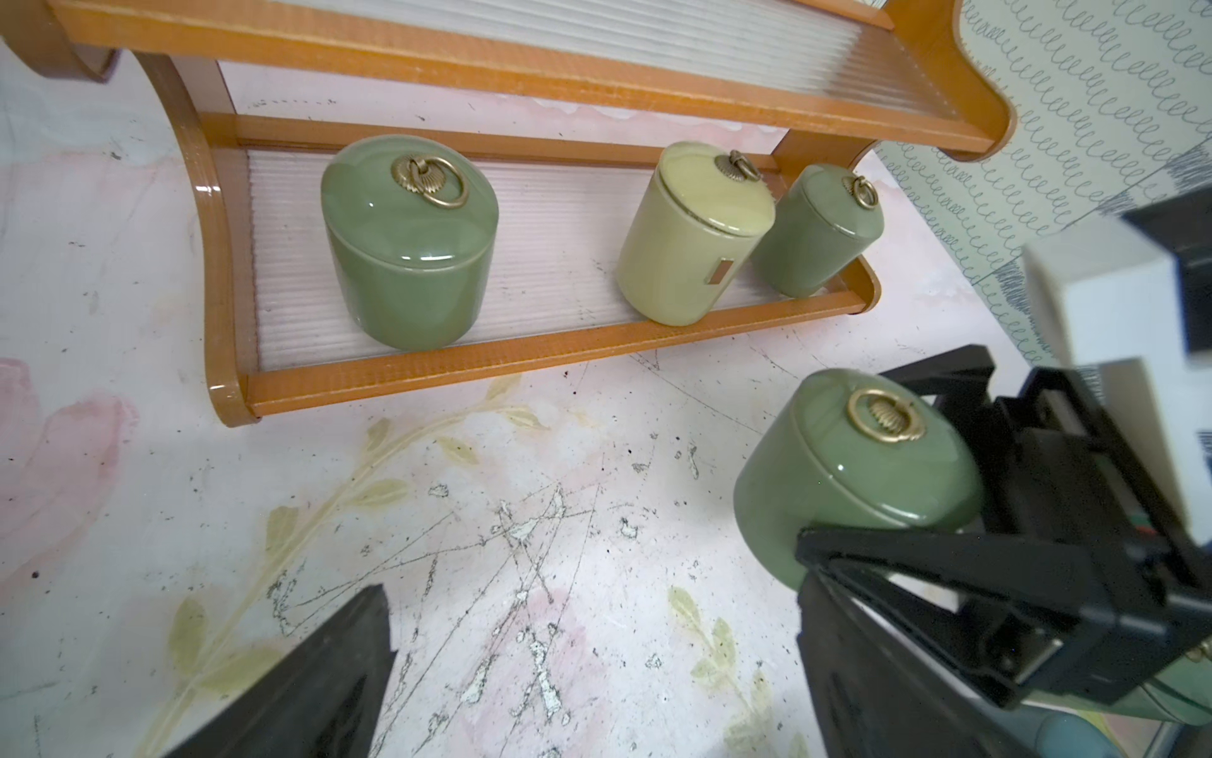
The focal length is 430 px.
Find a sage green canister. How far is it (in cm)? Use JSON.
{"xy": [406, 196], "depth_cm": 17.8}
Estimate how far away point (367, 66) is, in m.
0.13
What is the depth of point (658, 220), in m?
0.26
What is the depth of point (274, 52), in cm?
11.9
